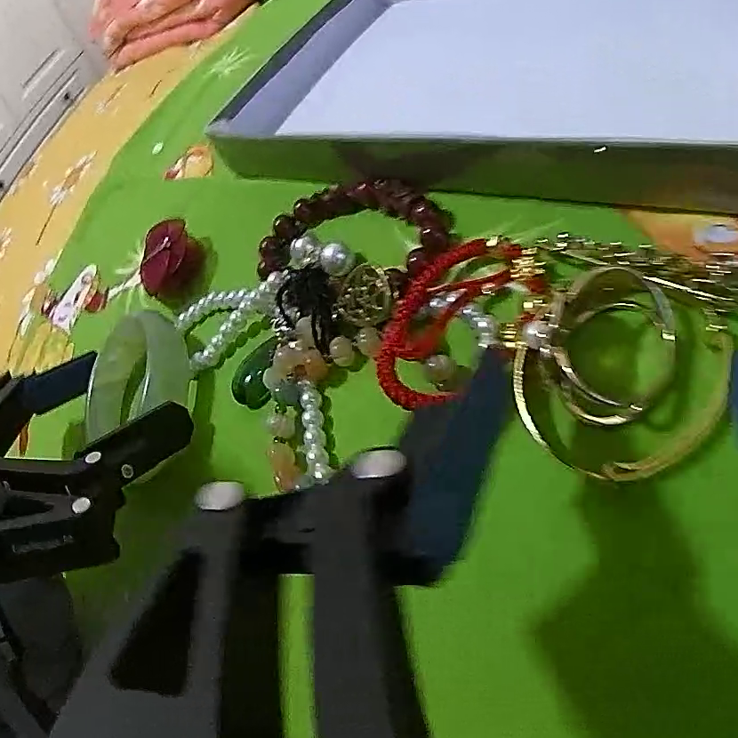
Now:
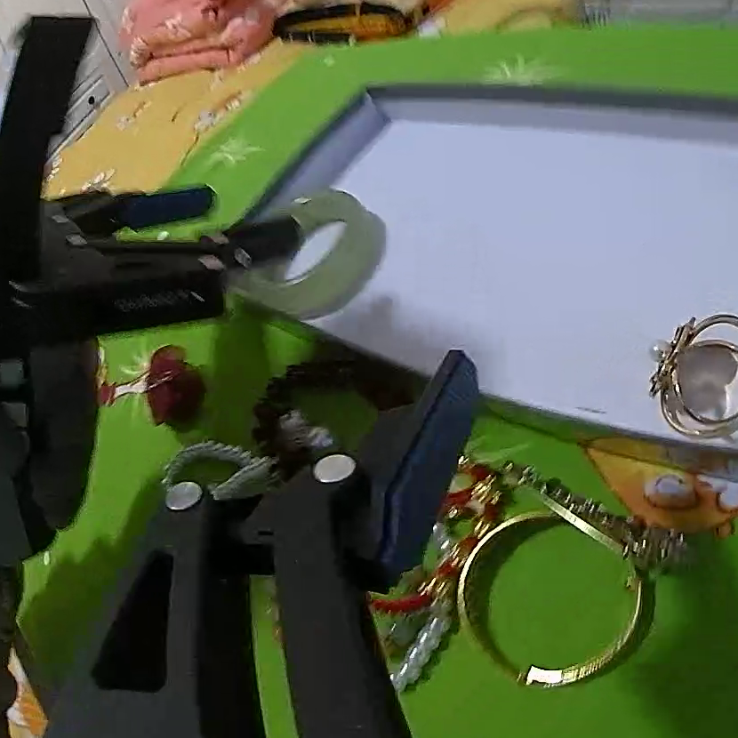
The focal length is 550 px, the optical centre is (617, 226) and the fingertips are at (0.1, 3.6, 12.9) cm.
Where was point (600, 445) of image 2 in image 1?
[641, 205]
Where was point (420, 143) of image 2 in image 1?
[422, 13]
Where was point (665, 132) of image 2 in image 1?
out of view
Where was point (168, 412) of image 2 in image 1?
[164, 281]
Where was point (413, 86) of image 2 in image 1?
out of view
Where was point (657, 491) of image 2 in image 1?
[708, 240]
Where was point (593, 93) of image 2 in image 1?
out of view
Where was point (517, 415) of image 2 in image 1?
[553, 180]
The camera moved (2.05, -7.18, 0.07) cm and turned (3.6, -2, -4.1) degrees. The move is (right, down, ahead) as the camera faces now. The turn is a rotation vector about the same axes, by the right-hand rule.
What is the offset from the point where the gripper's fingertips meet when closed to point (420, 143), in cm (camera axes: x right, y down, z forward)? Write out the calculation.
In image 1: (422, 13)
Lens distortion: too large to triangulate
Estimated depth ≈ 32.6 cm
Right of the camera ≈ -12.3 cm
Down from the camera ≈ -5.2 cm
Offset = (right, down, depth) − fingertips = (-12.3, -5.2, 32.6) − (0.1, 3.6, 12.9) = (-12.4, -8.8, 19.7) cm
Would the fingertips close on that exact spot? no
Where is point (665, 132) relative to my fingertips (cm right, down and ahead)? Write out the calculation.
In image 1: out of view, so can't triangulate
Estimated depth ≈ 28.4 cm
Right of the camera = (x − centre x) × depth ÷ focal length = (665 − 617) × 28.4 ÷ 550 = 2.5 cm
Down from the camera = (y − centre y) × depth ÷ focal length = (132 − 226) × 28.4 ÷ 550 = -4.9 cm
Offset = (right, down, depth) − fingertips = (2.5, -4.9, 28.4) − (0.1, 3.6, 12.9) = (2.4, -8.5, 15.5) cm
Would the fingertips close on that exact spot? no
